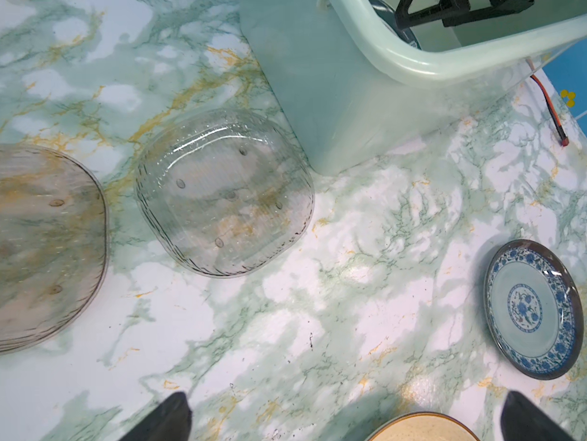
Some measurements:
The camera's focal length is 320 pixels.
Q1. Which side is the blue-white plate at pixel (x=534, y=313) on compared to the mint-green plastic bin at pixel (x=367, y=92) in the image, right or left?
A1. Right.

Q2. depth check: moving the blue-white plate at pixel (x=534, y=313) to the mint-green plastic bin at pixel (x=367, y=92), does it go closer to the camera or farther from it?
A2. Closer.

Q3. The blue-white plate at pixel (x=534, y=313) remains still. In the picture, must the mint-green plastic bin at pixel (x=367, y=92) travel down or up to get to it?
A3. Down.

